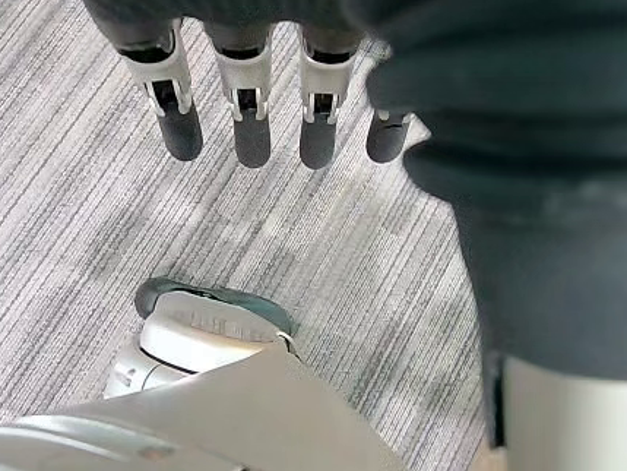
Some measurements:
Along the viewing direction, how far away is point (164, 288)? The depth is 511 mm.
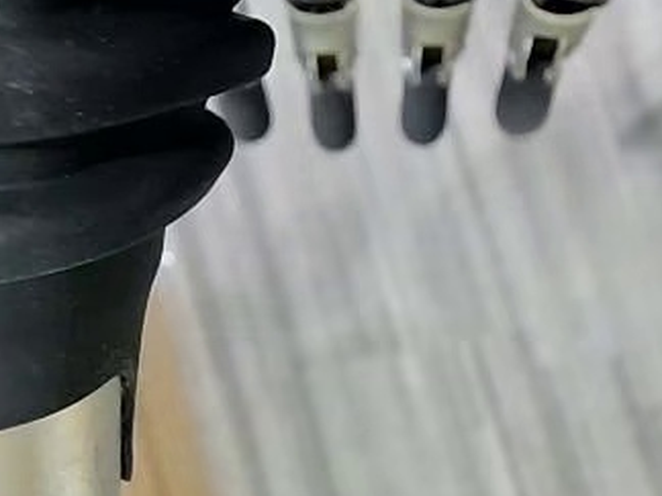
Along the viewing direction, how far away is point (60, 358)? The depth is 72 mm.
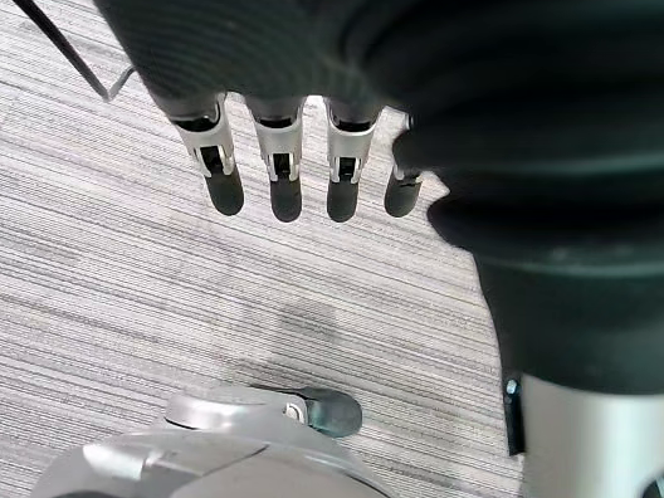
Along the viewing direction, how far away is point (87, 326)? The depth is 522 mm.
